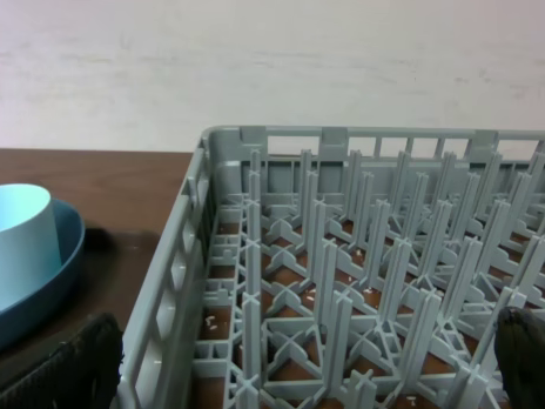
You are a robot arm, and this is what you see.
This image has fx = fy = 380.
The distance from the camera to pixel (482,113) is 56.8 cm.
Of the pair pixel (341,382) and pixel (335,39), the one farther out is pixel (335,39).
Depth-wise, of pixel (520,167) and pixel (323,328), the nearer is pixel (323,328).
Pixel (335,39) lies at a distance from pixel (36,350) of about 53.7 cm.
